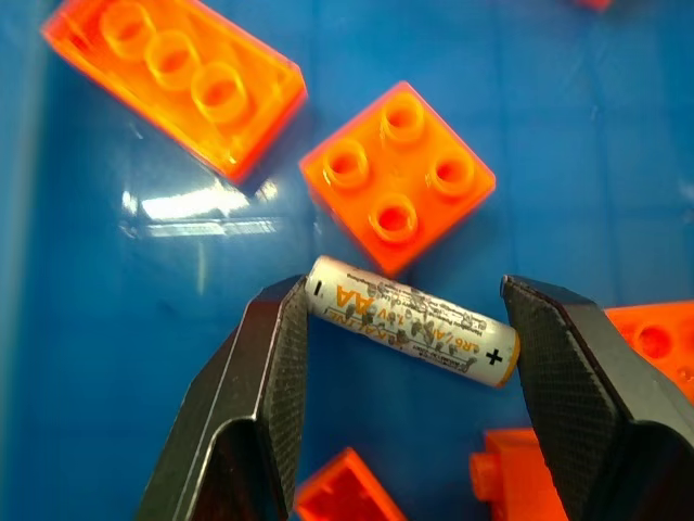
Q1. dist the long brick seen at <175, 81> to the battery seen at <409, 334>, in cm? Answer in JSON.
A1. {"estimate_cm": 7.9}

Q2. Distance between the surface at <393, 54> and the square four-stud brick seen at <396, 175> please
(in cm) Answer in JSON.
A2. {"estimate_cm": 4.4}

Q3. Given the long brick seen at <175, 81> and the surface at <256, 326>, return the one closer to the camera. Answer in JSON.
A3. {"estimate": "surface at <256, 326>"}

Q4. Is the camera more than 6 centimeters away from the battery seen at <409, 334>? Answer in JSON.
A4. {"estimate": true}

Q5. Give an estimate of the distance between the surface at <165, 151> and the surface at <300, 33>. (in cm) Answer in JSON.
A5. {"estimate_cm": 4.9}

